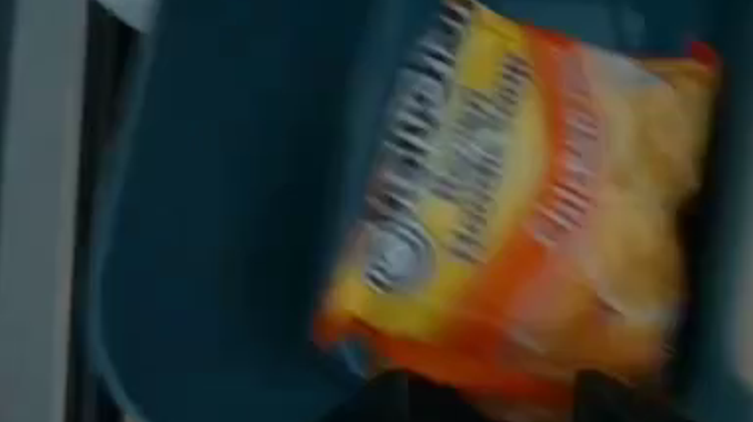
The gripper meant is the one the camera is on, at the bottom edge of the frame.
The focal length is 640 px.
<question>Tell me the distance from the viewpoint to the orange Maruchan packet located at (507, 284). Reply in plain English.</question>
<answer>The orange Maruchan packet located at (507, 284) has a depth from the camera of 0.191 m.</answer>
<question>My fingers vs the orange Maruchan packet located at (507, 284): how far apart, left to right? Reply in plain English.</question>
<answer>With respect to the gripper tips, the lateral displacement of the orange Maruchan packet located at (507, 284) is 0.008 m to the right.</answer>
